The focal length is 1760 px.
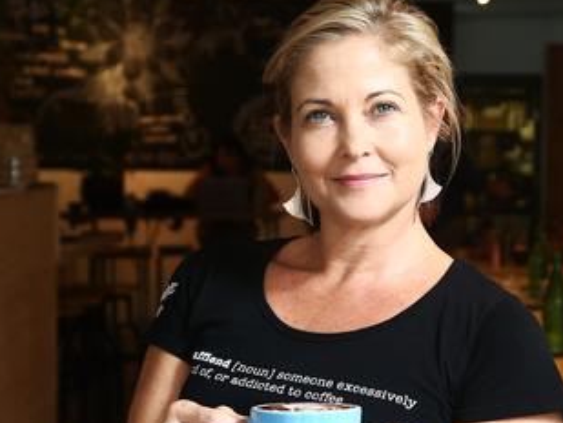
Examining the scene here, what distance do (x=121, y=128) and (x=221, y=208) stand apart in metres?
2.48

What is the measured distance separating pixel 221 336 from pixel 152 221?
13.0 m

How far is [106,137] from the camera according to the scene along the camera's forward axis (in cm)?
1443

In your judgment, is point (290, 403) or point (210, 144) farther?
point (210, 144)

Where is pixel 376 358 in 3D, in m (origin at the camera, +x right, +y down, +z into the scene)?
(0.10, 0.16, 1.88)

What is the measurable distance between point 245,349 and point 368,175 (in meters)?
0.24

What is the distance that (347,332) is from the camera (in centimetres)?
192

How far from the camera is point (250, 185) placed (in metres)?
13.1

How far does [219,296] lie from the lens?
80.1 inches

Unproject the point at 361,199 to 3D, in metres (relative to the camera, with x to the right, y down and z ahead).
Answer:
(0.09, -0.01, 1.91)

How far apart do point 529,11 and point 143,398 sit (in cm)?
2029

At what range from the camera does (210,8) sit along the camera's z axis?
1509 centimetres

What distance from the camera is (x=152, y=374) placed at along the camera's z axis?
204 centimetres

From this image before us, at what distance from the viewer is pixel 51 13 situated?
859cm

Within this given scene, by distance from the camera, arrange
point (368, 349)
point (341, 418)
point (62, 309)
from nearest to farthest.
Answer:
point (341, 418) < point (368, 349) < point (62, 309)

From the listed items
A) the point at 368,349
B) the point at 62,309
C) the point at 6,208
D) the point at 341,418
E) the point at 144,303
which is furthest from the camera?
the point at 144,303

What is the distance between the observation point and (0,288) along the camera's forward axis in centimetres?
713

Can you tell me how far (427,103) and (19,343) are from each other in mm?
5667

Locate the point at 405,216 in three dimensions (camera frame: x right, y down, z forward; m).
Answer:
(0.14, 0.01, 1.99)

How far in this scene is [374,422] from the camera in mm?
1847

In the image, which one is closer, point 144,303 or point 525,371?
point 525,371

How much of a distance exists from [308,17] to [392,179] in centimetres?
21
